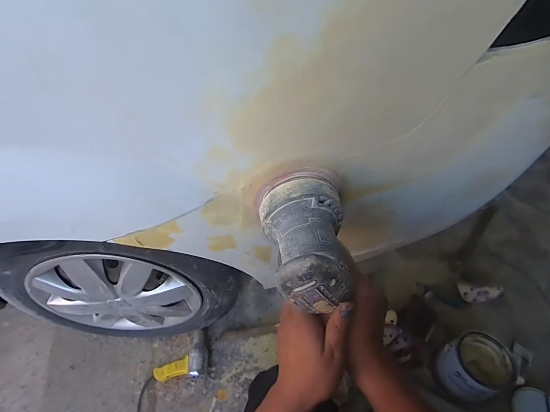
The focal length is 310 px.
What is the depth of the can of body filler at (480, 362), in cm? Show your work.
Edges: (434, 366), (515, 366)
Real span ≈ 22.1 cm
Span in the image = 515 - 434 = 81 px
Distance from the camera = focal length · real span / span in the image = 310 · 22.1 / 81 = 84.6 cm
